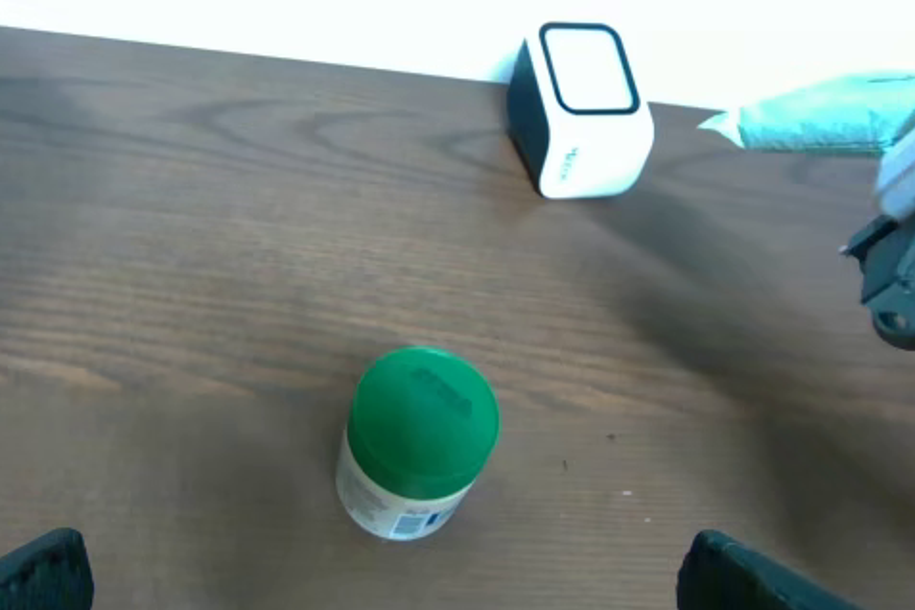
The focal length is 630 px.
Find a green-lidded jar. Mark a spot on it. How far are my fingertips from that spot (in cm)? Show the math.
Where the fingertips would meet: at (374, 566), depth ≈ 9.5 cm
Green-lidded jar: at (421, 438), depth ≈ 26.5 cm
Forward = object depth - fingertip depth = 26.5 - 9.5 = 17.0 cm
Right of the fingertips ≈ 1.8 cm
Down from the fingertips ≈ 0.5 cm
Distance = √(forward² + right² + down²) = √(17.0² + 1.8² + 0.5²) = 17.1 cm
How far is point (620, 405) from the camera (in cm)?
39.2
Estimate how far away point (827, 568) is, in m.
0.348
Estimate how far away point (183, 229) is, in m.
0.424
